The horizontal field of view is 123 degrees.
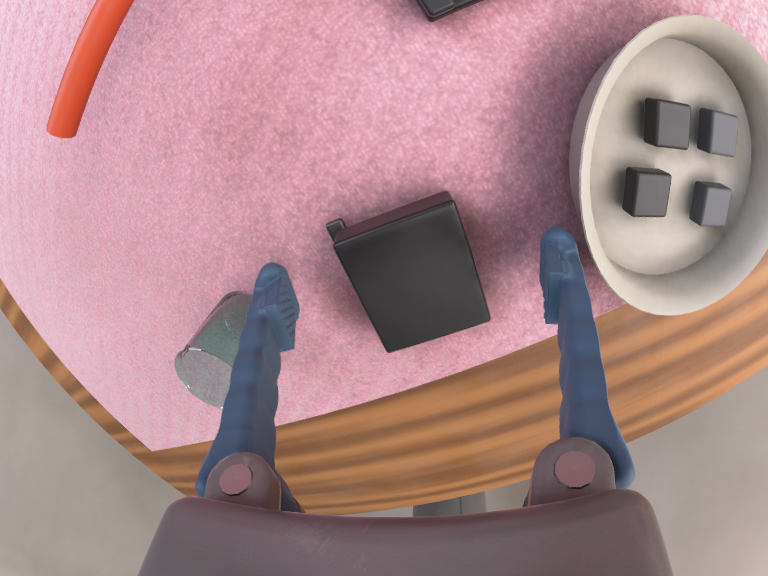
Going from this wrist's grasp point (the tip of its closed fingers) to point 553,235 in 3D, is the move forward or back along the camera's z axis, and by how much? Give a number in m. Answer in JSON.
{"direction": "back", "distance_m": 0.029}

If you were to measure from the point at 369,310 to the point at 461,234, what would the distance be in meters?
0.059

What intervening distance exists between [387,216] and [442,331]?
0.218 ft

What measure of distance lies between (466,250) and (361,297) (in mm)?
56

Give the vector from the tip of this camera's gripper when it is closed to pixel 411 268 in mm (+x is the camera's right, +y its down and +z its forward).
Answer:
(-2, -1, -8)

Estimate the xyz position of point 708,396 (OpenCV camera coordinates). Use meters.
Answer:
(0.331, 0.111, 0.246)

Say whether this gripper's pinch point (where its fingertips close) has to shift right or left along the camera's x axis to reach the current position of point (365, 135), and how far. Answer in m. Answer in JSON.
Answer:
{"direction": "left", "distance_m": 0.023}

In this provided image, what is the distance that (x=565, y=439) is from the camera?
0.066 meters

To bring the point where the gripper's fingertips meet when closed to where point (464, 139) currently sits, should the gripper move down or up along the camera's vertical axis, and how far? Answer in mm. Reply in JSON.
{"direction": "up", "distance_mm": 61}

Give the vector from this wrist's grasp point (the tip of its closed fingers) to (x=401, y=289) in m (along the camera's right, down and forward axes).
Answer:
(-0.006, 0.009, -0.002)

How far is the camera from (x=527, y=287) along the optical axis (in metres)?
0.192

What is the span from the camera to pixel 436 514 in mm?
552

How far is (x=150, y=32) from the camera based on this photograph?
12.9 centimetres

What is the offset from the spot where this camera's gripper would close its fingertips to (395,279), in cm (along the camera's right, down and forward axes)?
(-0.9, 0.5, -0.5)

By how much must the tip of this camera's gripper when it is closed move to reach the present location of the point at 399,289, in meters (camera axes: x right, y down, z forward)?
(-0.007, 0.009, -0.002)

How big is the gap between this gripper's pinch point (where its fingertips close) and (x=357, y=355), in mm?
81

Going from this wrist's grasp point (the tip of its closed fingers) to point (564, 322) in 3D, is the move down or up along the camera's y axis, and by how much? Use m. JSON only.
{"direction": "down", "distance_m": 0.020}

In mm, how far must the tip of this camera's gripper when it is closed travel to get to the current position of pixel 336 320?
65

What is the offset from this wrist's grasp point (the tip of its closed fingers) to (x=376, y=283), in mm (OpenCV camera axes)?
(-18, 6, -4)

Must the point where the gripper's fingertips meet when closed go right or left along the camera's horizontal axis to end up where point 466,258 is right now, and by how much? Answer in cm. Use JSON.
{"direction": "right", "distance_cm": 2.4}
